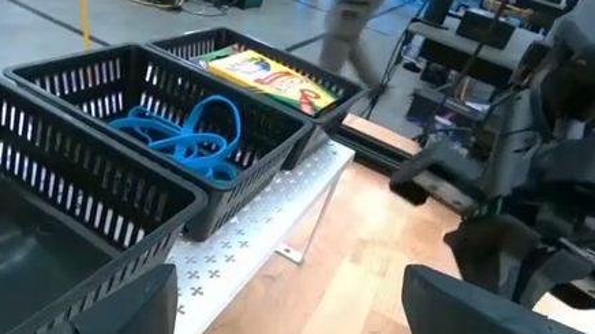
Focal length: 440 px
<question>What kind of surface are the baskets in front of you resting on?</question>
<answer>They are resting on a light metal stand with cross-shaped holes in it.</answer>
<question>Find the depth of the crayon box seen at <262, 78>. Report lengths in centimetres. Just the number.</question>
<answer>35.9</answer>
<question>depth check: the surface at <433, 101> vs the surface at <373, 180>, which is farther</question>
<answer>surface at <433, 101></answer>
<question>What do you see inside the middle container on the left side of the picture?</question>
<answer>A tangled blue strap or cord</answer>
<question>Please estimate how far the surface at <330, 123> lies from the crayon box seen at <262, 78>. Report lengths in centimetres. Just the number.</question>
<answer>6.5</answer>
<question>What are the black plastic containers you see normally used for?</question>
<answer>Holding and sorting items</answer>
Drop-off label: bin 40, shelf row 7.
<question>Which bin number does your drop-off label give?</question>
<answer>Bin 40</answer>
